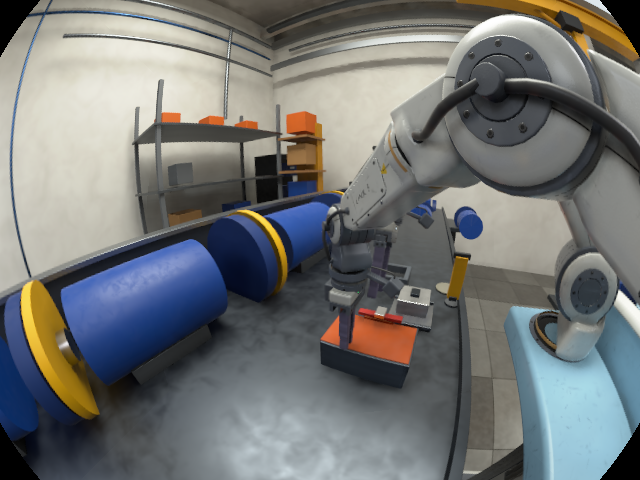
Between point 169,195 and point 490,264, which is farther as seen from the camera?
point 490,264

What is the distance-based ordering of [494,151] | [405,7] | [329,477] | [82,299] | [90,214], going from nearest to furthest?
[494,151], [329,477], [82,299], [90,214], [405,7]

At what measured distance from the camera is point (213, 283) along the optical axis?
20.89 inches

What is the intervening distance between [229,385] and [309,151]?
277.5cm

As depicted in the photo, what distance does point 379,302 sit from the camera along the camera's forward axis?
0.725 m

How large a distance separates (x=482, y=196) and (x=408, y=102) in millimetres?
3444

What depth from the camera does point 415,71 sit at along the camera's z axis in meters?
2.500

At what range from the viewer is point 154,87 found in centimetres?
180.5

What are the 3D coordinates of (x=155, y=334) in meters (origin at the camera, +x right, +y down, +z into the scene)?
(-0.372, 0.213, 0.373)

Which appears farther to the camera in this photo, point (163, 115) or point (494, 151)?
point (163, 115)

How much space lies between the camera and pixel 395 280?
328 mm

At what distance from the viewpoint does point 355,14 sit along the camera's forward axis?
2484 millimetres

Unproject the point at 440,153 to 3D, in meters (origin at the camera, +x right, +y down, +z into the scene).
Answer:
(0.075, -0.054, 0.117)

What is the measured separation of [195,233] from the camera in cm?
83.2

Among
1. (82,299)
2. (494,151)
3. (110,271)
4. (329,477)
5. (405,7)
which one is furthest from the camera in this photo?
(405,7)

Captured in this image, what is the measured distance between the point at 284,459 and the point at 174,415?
9.71 inches

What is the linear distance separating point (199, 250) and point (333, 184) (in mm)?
3396

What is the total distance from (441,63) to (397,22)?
3.584 ft

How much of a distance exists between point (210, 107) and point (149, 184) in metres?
1.496

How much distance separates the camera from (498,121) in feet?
0.199

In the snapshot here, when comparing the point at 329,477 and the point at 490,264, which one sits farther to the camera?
the point at 490,264

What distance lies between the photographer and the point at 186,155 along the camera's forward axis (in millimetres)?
2546

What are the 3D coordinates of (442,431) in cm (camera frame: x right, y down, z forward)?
(23.2, 36.2, 26.2)
